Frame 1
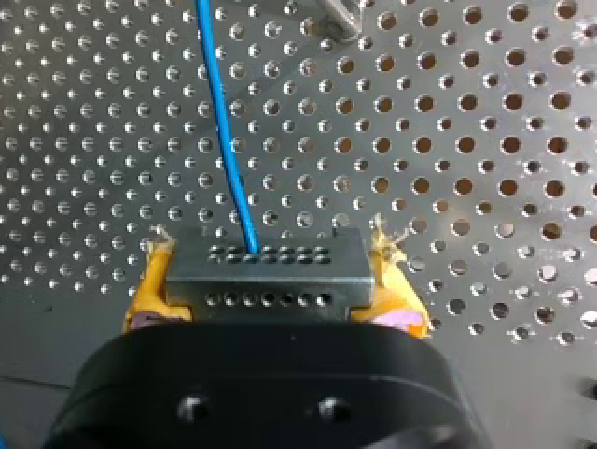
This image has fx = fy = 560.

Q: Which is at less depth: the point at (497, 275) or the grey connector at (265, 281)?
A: the grey connector at (265, 281)
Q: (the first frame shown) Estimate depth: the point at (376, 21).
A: 28 cm
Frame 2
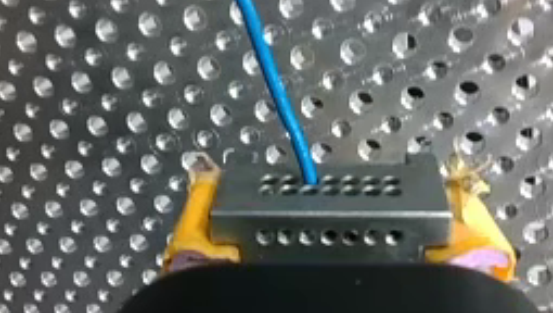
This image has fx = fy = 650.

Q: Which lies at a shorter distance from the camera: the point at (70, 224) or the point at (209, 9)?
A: the point at (209, 9)
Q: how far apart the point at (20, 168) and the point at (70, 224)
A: 4 cm
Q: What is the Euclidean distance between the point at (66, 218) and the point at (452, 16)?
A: 21 cm
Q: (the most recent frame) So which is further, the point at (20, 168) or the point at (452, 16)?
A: the point at (20, 168)
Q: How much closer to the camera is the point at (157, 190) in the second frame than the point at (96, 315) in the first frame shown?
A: 5 cm
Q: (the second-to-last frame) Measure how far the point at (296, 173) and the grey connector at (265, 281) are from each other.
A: 19 cm
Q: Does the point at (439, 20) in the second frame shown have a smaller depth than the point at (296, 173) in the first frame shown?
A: yes
